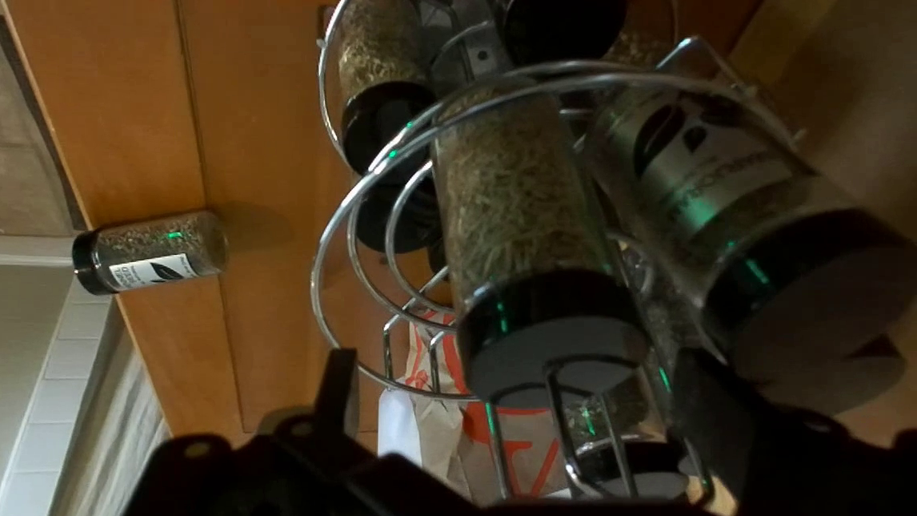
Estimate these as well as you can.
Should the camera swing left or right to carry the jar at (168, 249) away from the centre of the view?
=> Right
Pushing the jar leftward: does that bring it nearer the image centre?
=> No
